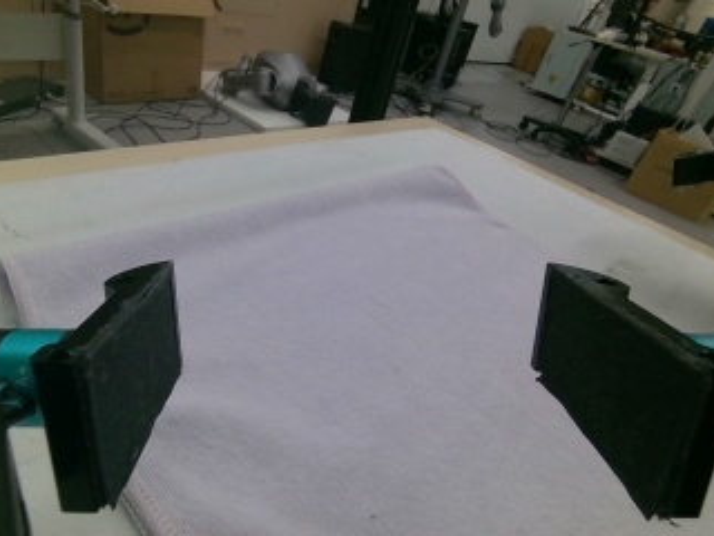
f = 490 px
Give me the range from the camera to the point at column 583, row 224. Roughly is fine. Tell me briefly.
50cm, roughly.
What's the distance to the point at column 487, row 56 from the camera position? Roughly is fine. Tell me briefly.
About 471cm.
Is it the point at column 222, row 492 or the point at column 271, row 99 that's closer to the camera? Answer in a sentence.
That would be the point at column 222, row 492.
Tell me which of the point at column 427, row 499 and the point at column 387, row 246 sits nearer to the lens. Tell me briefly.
The point at column 427, row 499.
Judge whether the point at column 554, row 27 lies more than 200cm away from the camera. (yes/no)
yes
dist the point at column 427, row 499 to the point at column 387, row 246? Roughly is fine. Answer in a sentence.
It comes to 19cm.
